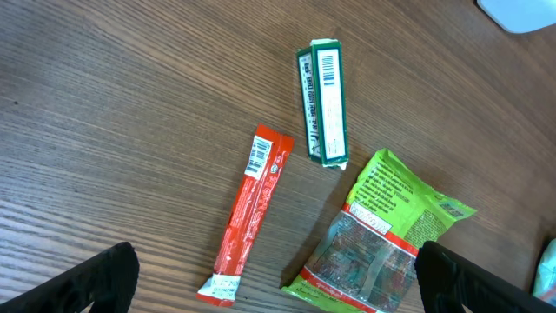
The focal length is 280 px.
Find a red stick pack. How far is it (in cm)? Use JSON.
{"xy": [273, 143], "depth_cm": 23.8}
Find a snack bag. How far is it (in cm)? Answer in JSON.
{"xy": [356, 277], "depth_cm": 27.1}
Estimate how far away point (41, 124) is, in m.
0.181
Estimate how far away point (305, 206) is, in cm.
26.4
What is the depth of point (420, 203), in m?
0.275
